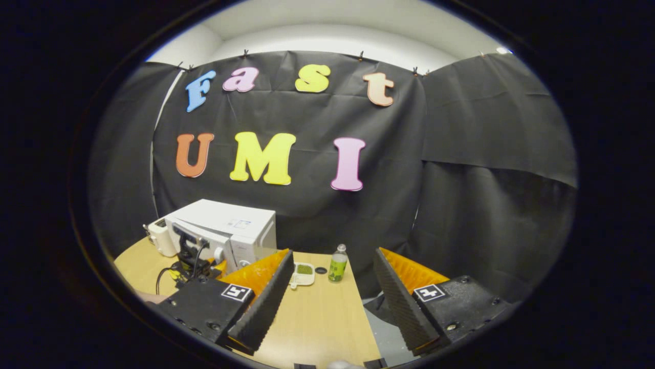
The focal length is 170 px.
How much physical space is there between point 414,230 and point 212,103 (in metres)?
1.429

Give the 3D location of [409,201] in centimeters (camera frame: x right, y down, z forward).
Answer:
(44.1, 8.5, 83.8)

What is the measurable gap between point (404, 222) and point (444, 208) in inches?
11.28

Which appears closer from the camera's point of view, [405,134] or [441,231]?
[441,231]

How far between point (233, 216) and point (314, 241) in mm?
471

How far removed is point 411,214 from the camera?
0.849 meters

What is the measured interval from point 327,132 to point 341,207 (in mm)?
448

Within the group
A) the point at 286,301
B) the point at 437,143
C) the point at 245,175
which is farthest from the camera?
the point at 245,175

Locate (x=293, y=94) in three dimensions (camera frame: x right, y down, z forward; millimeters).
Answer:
(-203, -581, 747)

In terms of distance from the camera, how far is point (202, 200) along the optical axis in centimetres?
69.3

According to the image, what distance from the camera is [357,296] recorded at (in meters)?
0.487

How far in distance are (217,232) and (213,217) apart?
13.7cm

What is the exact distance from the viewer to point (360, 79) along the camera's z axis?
0.745 metres

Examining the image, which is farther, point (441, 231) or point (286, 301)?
point (441, 231)

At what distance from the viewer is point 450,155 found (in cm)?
60.2

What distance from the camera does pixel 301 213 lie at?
842 millimetres

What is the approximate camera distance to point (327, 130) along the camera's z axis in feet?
2.618

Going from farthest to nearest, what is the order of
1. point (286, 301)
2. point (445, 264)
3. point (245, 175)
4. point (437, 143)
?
point (245, 175) > point (437, 143) > point (445, 264) > point (286, 301)

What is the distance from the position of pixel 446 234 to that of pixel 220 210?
1.031m

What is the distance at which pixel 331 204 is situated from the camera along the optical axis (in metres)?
0.844

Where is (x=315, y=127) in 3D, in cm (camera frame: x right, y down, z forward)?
(-7.5, -35.4, 79.6)

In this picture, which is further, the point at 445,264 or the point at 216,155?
the point at 216,155

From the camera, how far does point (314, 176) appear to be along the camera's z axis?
825mm
